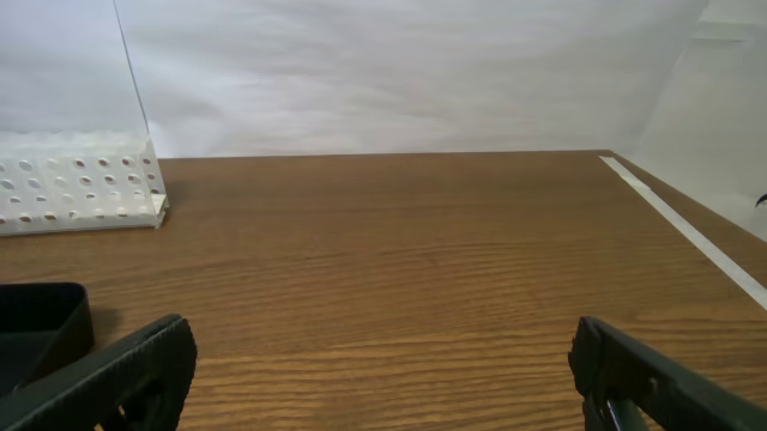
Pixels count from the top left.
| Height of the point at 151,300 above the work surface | 0.000 metres. |
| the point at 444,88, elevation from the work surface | 0.106 metres. |
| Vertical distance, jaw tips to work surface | 0.173 metres. |
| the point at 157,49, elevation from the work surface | 0.154 metres. |
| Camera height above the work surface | 0.252 metres. |
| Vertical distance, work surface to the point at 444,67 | 0.137 metres. |
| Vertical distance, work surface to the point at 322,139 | 0.026 metres. |
